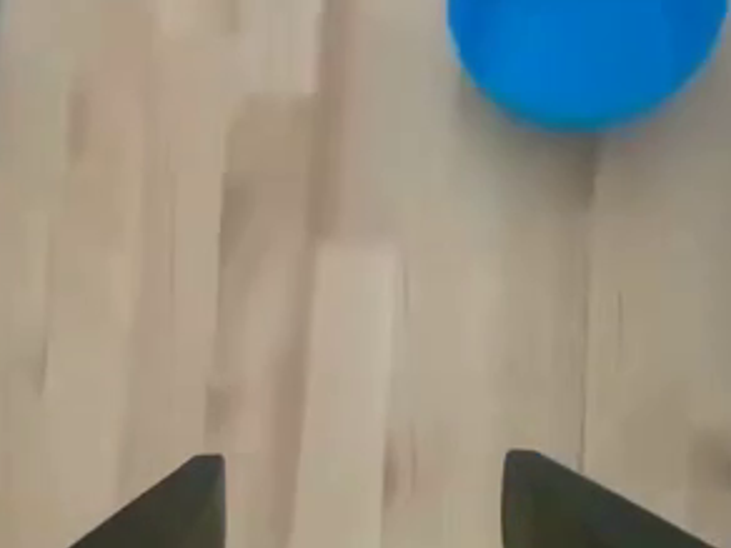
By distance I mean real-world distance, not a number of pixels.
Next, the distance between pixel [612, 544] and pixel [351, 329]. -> ~33.3 cm.
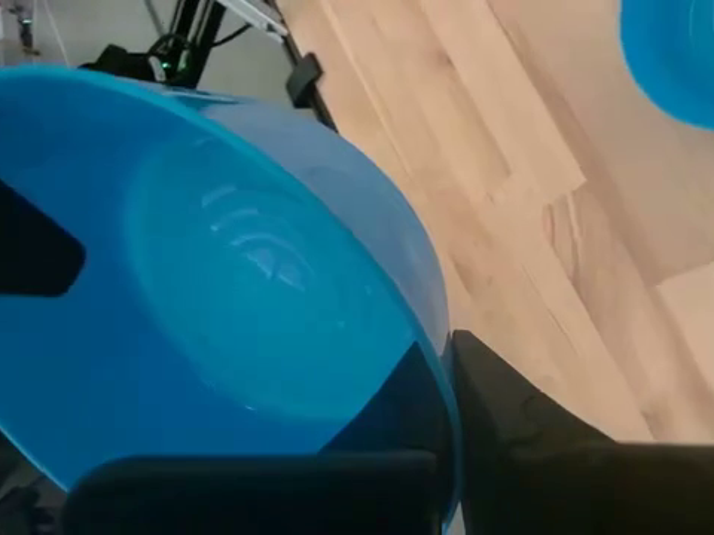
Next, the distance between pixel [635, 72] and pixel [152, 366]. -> ~25.4 cm.
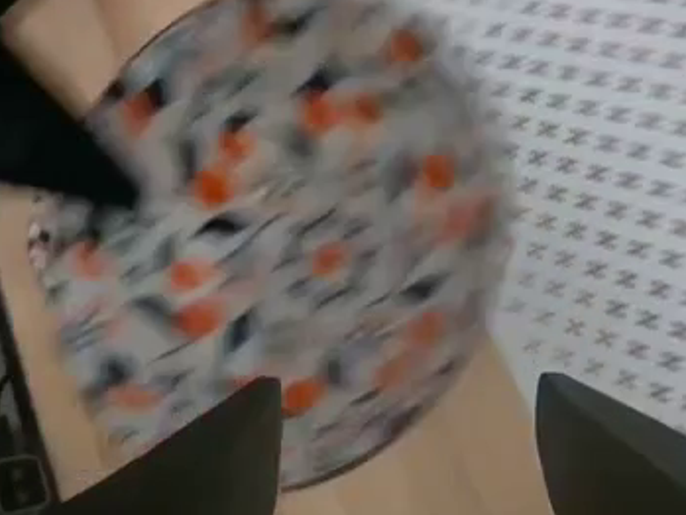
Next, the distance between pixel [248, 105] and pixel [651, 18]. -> ~15.6 cm.
